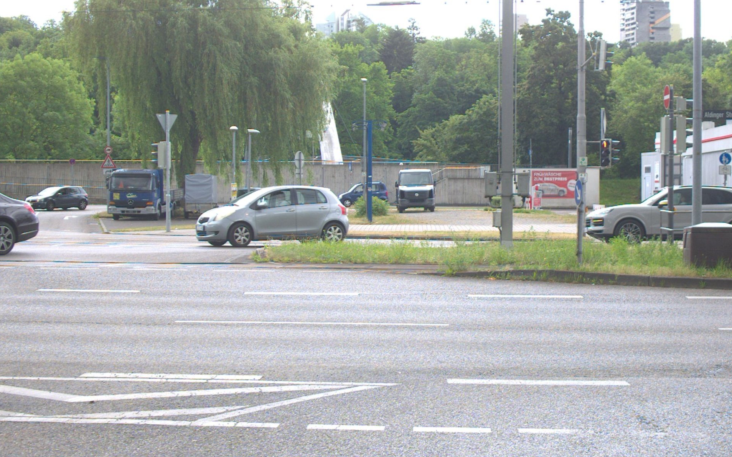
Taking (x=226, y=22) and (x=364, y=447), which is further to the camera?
(x=226, y=22)

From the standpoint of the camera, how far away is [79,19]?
6842 cm

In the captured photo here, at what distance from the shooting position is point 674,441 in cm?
847

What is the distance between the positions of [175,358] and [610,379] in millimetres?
3968

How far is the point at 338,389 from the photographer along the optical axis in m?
10.4

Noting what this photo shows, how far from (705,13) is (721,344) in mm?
13540

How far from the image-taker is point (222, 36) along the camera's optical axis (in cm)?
6822

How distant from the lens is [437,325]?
1489cm

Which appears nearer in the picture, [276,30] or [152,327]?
[152,327]

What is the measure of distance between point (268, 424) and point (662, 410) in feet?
9.56

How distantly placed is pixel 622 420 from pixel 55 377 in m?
4.67

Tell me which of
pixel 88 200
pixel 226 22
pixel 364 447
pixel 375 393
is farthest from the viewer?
pixel 88 200

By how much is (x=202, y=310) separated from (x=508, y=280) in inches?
239

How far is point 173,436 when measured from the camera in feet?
27.3

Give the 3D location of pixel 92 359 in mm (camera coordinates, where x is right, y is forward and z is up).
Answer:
(-2505, 12042, -1190)

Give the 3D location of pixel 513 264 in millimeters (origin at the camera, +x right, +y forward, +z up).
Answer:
(2722, 24266, -654)

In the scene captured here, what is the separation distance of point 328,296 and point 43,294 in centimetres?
388

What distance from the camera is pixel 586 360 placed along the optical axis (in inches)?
481

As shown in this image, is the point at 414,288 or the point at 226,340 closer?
the point at 226,340

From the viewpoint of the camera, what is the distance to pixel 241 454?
776 cm

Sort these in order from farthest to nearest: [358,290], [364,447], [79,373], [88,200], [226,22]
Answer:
[88,200] → [226,22] → [358,290] → [79,373] → [364,447]

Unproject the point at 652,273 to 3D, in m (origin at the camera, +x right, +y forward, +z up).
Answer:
(4.27, 19.61, -0.67)

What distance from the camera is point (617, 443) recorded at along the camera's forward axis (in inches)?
329
